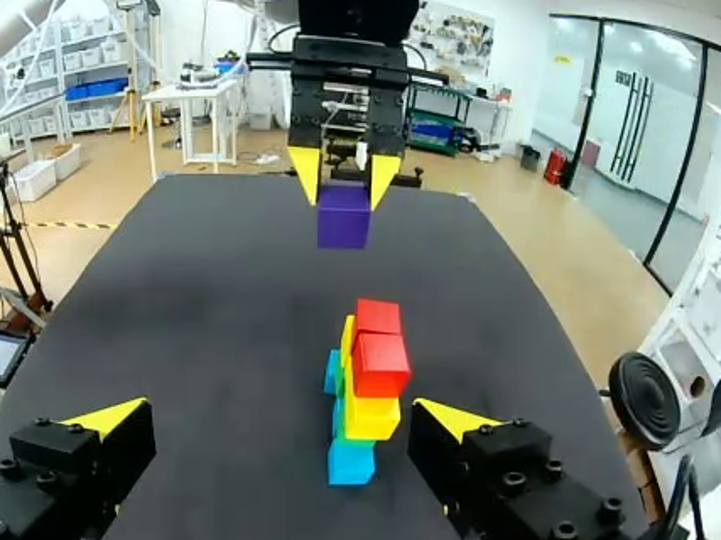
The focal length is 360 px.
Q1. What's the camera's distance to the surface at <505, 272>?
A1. around 554 millimetres

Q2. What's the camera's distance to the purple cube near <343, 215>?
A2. around 210 millimetres

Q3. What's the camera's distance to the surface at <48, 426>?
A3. around 52 millimetres

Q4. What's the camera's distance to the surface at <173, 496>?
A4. around 202 millimetres

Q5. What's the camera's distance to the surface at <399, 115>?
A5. around 220 millimetres

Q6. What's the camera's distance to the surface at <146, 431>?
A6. around 84 millimetres

